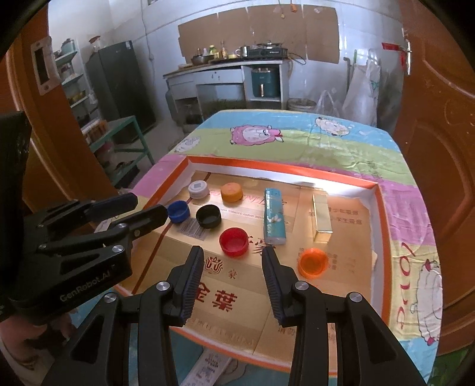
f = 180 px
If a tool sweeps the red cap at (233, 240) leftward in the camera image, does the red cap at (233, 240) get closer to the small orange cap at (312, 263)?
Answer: no
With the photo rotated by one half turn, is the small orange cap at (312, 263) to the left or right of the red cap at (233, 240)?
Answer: left
